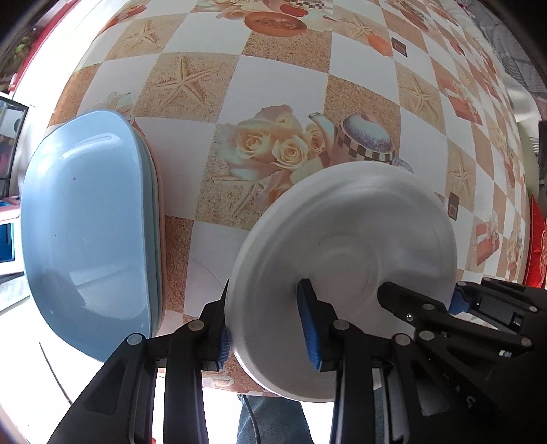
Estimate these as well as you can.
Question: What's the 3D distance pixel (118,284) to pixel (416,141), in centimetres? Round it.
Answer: Around 30 cm, point to point.

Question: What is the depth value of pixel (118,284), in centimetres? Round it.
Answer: I'd say 14 cm.

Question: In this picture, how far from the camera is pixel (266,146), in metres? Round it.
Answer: Close to 0.15 m.

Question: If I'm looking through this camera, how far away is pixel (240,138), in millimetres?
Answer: 144 mm or so.

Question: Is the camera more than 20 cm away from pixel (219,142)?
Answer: No

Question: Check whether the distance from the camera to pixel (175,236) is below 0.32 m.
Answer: Yes

